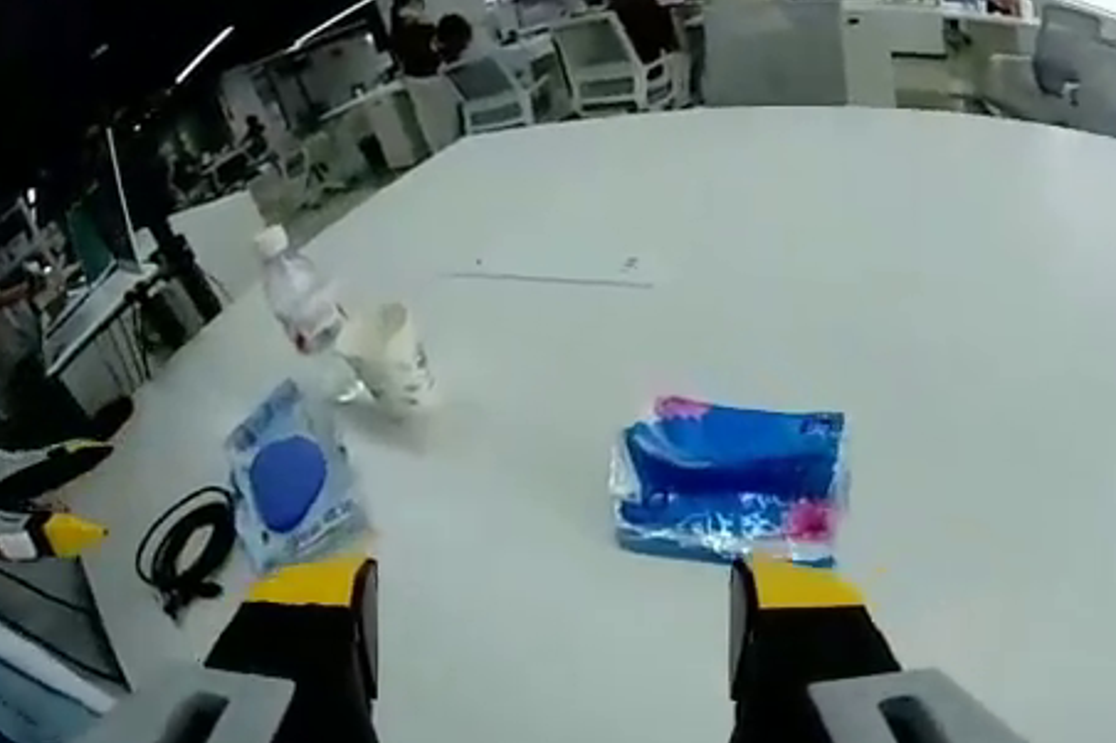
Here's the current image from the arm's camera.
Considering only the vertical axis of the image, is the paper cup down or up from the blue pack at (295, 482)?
Up
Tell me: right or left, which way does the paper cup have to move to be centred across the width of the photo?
Right
